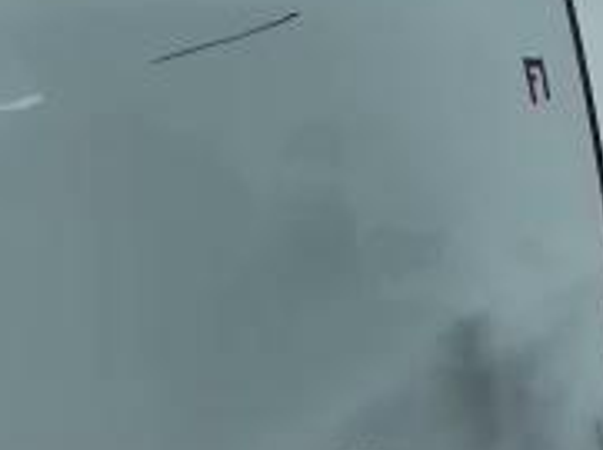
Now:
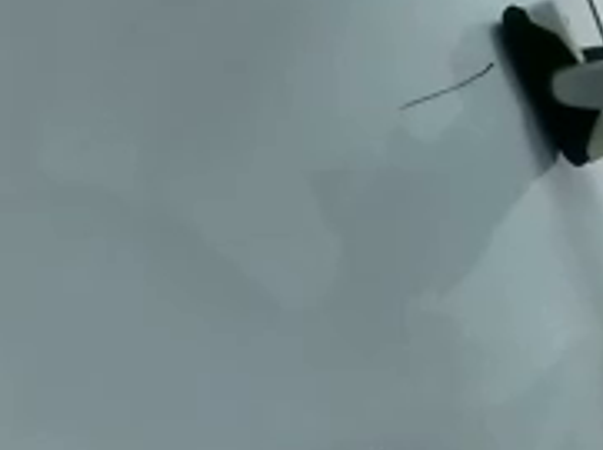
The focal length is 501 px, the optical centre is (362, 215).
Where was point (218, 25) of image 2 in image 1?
[2, 40]
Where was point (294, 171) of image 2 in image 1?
[40, 117]
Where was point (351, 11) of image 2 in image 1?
[114, 7]
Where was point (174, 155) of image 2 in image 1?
out of view
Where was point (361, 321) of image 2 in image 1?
[75, 200]
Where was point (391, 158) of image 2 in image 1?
[125, 104]
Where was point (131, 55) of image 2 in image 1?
out of view
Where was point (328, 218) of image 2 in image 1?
[60, 142]
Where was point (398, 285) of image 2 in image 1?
[111, 182]
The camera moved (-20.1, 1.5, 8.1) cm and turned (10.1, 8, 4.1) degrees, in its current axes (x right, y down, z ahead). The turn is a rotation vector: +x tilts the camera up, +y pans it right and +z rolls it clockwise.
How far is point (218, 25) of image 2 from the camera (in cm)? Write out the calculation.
In image 1: (2, 40)
Lens distortion: too large to triangulate
Estimated depth ≈ 14.4 cm
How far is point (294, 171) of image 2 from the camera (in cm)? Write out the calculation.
In image 1: (40, 117)
Lens distortion: too large to triangulate
Estimated depth ≈ 15.3 cm
